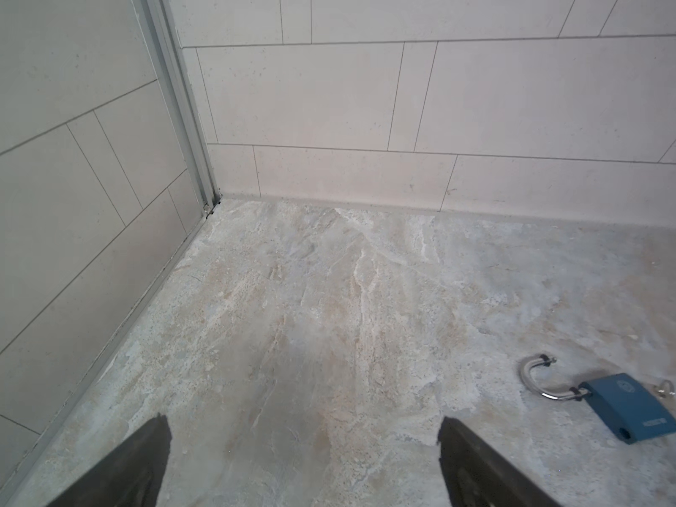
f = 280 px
[request] Please tell me the depth of the back blue padlock located at x=630, y=410 as seen from the camera.
[reply] The camera is 9.8 in from the back blue padlock located at x=630, y=410.
[request] Of pixel x=205, y=177 and pixel x=592, y=85, which lies nearer to the camera?
[reply] Pretty sure it's pixel x=592, y=85.
[request] i need the depth for pixel x=272, y=206
[reply] 18.0 in, roughly.
[request] In three-dimensional space, how far apart are pixel x=592, y=85 and the back blue padlock located at x=630, y=410?
[reply] ~13.0 in
[request] Measured from the camera, is pixel x=209, y=347 farther than pixel x=327, y=113? True or false?
[reply] False.
[request] how about pixel x=145, y=54, is it farther than 7 in from the camera
True or false?
[reply] True.
